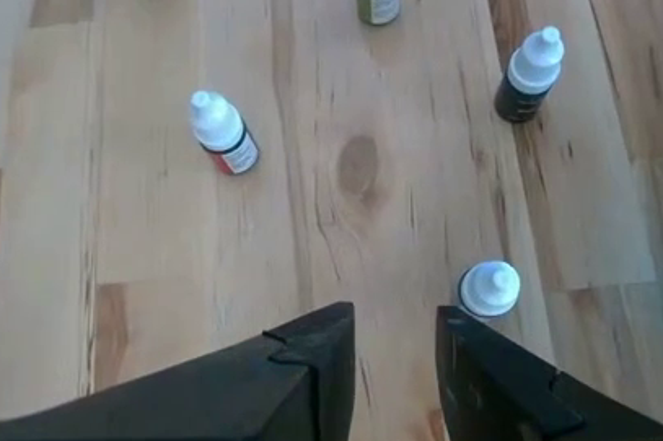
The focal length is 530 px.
Determine the physical width of the white cap at pixel (533, 70).
(A) 37 mm
(B) 57 mm
(C) 23 mm
(C) 23 mm
Where along the depth axis is the white cap at pixel (533, 70), counting from the camera?
(A) 186 mm
(B) 119 mm
(A) 186 mm
